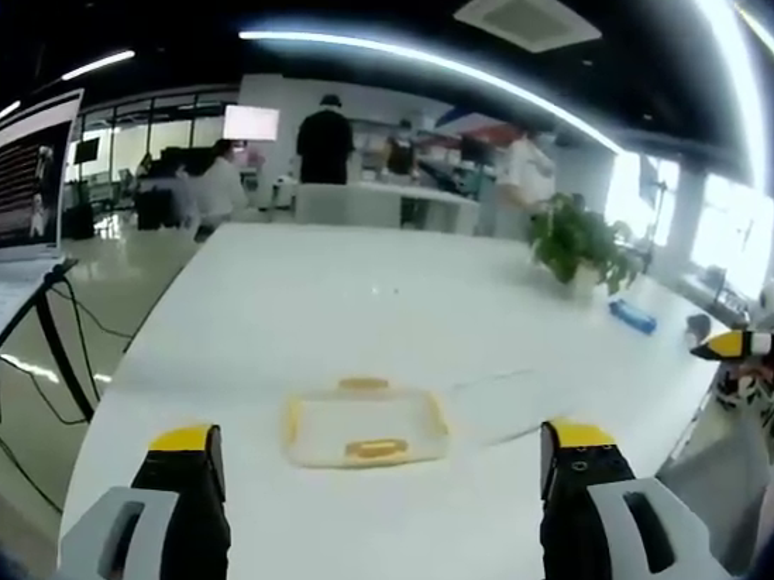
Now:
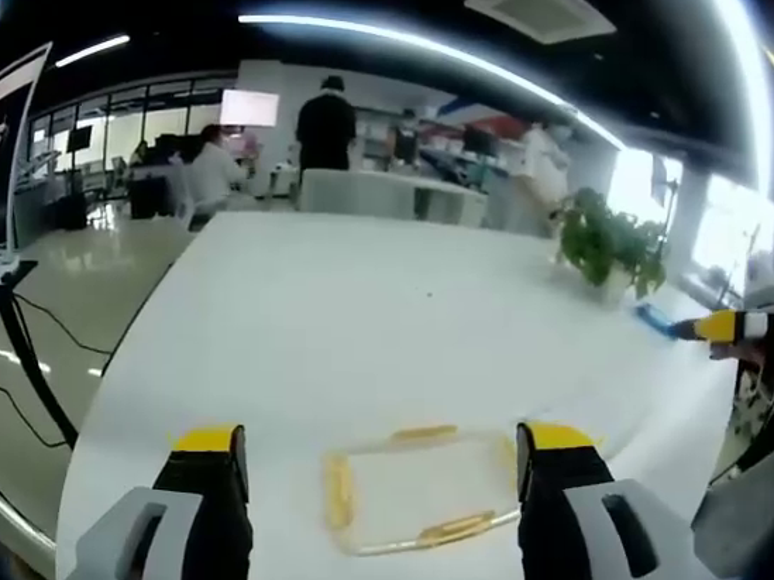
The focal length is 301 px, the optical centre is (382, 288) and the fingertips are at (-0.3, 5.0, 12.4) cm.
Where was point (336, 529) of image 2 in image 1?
[285, 445]
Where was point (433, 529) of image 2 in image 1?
[355, 447]
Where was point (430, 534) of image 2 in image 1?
[353, 451]
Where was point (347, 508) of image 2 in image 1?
[294, 430]
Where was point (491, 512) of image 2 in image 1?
[404, 442]
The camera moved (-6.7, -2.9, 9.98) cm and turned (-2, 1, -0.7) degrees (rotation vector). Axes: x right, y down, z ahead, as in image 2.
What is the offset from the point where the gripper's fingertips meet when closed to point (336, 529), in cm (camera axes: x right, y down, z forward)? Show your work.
Same point in image 1: (285, 445)
Lens distortion: too large to triangulate
Depth by eye ≈ 16.9 cm
Right of the camera ≈ -3.5 cm
Down from the camera ≈ 18.0 cm
From the fingertips = (right, down, depth) − fingertips = (-3.5, 18.0, 16.9) − (-0.3, 5.0, 12.4) = (-3.2, 13.0, 4.5) cm
Between the fingers? no
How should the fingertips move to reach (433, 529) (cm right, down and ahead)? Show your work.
Same point in image 1: (355, 447)
Lens distortion: too large to triangulate
Depth by eye ≈ 15.7 cm
Right of the camera ≈ 3.6 cm
Down from the camera ≈ 16.8 cm
From the fingertips = (right, down, depth) − fingertips = (3.6, 16.8, 15.7) − (-0.3, 5.0, 12.4) = (3.9, 11.8, 3.3) cm
Between the fingers? no
